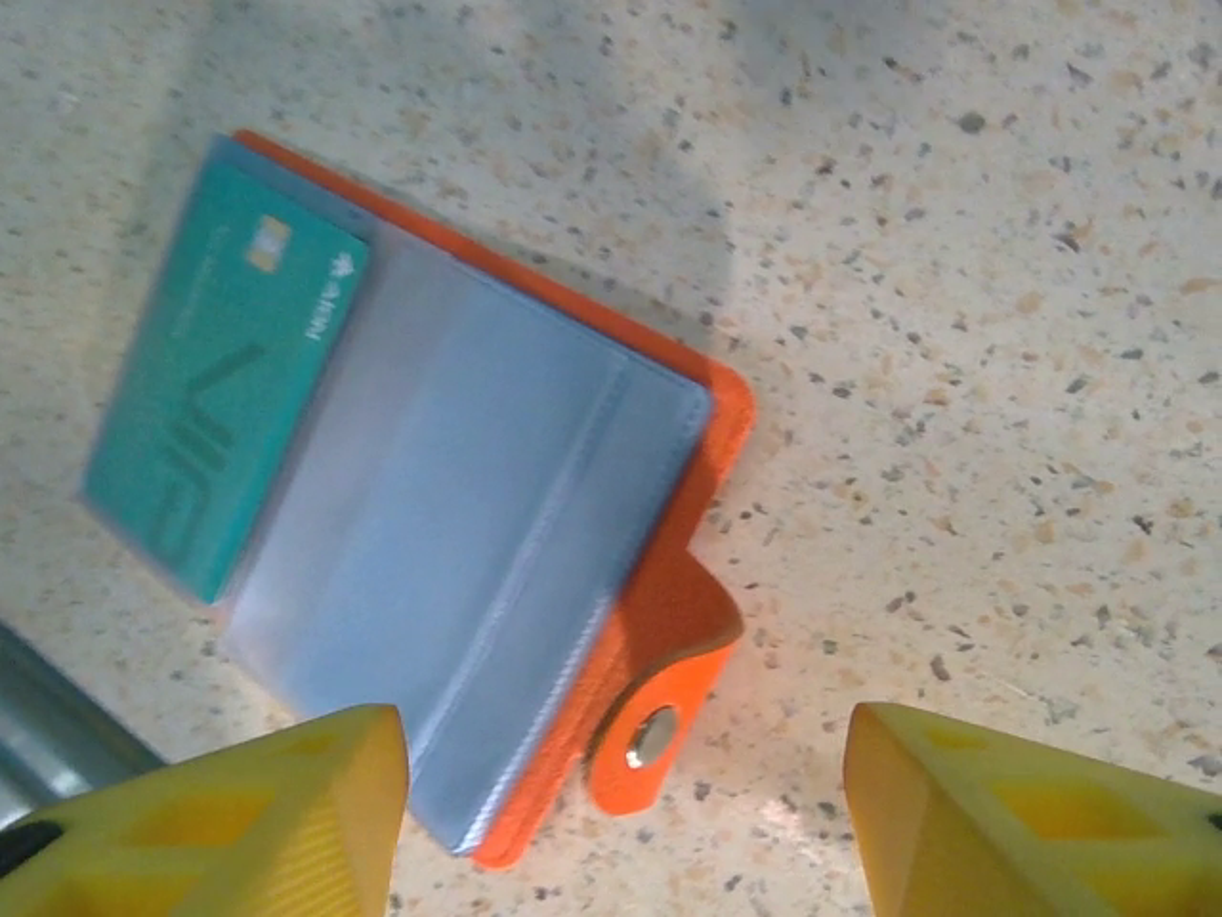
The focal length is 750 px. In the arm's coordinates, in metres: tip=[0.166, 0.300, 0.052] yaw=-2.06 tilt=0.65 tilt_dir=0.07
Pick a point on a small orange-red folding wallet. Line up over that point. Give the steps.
Small orange-red folding wallet: pixel (480, 575)
Going straight down, the gripper lands at: (657, 720)
Offset right in the image ~ -0.040 m
Offset up in the image ~ 0.018 m
Image right, in the arm's axes = (cos(yaw), sin(yaw)) = (cos(-2.06), sin(-2.06)) = (-0.470, -0.883)
Image up, in the arm's axes = (-sin(yaw), cos(yaw)) = (0.883, -0.470)
Move = offset right * image right + offset up * image up = -0.040 * (-0.470, -0.883) + 0.018 * (0.883, -0.470) = (0.035, 0.027) m
Goal = tip + move = (0.166, 0.300) + (0.035, 0.027) = (0.201, 0.327) m
Length of the move = sqrt(0.035**2 + 0.027**2) = 0.044 m
Lined up to begin with (within 0.02 m)? 0.044 >= 0.02, so no
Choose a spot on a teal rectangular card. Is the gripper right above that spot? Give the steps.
Teal rectangular card: pixel (220, 423)
Going straight down, the gripper lands at: (657, 720)
Offset right in the image ~ -0.105 m
Offset up in the image ~ 0.051 m
Image right, in the arm's axes = (cos(yaw), sin(yaw)) = (cos(-2.06), sin(-2.06)) = (-0.470, -0.883)
Image up, in the arm's axes = (-sin(yaw), cos(yaw)) = (0.883, -0.470)
Move = offset right * image right + offset up * image up = -0.105 * (-0.470, -0.883) + 0.051 * (0.883, -0.470) = (0.094, 0.069) m
Goal = tip + move = (0.166, 0.300) + (0.094, 0.069) = (0.260, 0.369) m
Length of the move = sqrt(0.094**2 + 0.069**2) = 0.117 m
Lined up (within 0.02 m)? 0.117 >= 0.02, so no
